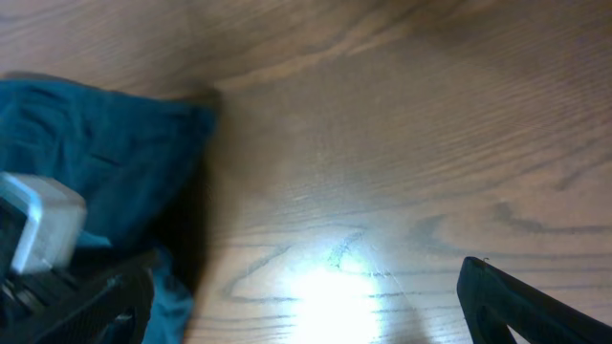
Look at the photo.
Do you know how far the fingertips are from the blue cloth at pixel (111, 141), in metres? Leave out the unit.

0.399

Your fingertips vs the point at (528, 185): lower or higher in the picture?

lower

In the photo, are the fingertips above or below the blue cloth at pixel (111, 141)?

below

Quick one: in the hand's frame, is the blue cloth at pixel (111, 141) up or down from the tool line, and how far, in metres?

0.061 down

